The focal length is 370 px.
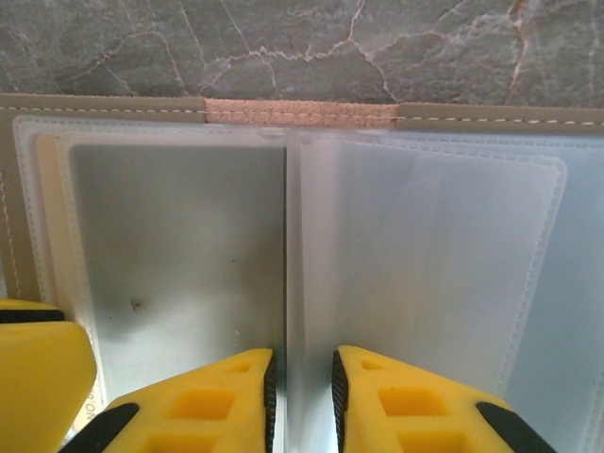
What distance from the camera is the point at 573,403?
0.277 feet

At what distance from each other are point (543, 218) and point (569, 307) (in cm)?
2.1

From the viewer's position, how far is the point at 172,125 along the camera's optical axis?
0.274 ft

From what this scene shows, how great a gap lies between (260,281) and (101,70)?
65mm

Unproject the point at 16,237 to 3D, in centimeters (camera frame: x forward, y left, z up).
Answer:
(9.7, 7.7, -0.4)

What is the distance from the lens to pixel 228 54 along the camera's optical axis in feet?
0.27

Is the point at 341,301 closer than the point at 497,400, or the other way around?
the point at 497,400

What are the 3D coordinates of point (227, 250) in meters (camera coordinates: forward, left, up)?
(0.085, 0.018, -0.006)

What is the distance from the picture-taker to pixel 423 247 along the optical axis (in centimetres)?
8.1

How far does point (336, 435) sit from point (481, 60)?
9.4cm

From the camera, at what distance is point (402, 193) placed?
7.9 cm

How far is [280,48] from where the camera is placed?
0.08 m

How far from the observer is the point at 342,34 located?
0.255 feet

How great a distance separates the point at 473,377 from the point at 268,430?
0.05m

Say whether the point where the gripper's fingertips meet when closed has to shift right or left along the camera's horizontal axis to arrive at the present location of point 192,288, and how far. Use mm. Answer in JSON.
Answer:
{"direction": "left", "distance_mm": 27}

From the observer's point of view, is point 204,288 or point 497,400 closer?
point 497,400

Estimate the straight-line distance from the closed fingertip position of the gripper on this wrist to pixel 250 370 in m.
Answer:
0.02

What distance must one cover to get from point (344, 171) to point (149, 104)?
0.05 metres

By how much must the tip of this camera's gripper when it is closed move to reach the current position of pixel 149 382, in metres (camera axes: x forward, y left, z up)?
(0.005, 0.042, -0.007)

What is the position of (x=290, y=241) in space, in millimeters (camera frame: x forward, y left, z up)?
(82, 3, -4)

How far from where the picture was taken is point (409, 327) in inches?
3.36

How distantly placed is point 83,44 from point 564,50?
0.351 feet

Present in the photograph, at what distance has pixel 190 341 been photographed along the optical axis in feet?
0.30
